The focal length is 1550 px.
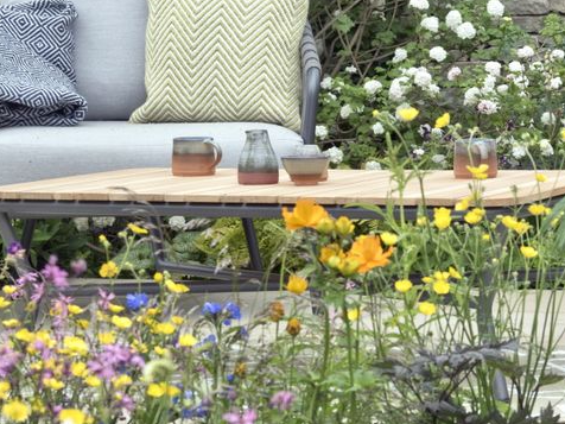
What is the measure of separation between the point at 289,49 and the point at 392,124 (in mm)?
2625

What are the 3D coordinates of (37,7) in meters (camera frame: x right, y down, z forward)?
(-0.72, -0.61, 4.68)

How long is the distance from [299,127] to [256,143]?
1.12m

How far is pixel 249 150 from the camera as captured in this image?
3.34 m

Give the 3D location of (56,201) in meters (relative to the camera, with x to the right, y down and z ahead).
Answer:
(-0.48, -0.02, 3.39)

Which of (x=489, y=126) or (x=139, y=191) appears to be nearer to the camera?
(x=139, y=191)

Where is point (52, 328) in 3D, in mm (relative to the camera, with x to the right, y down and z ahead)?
(-246, 125, 1702)

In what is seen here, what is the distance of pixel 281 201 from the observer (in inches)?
117

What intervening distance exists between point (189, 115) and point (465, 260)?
233cm

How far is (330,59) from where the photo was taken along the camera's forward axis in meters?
5.79

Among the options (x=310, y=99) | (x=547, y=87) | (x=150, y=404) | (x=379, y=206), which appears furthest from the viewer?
(x=547, y=87)

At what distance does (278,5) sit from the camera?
453cm

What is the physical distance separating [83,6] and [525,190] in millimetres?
2324

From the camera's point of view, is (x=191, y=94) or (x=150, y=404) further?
(x=191, y=94)

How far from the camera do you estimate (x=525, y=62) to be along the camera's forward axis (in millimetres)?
5552

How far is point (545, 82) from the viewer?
16.9ft

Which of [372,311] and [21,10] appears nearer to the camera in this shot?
[372,311]

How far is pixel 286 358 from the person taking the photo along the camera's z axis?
5.82 ft

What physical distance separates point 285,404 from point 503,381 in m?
1.09

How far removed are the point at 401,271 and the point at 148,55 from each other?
2671 millimetres

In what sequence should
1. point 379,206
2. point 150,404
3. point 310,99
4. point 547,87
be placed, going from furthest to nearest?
point 547,87, point 310,99, point 379,206, point 150,404

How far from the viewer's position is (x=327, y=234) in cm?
155

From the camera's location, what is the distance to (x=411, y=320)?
182 cm
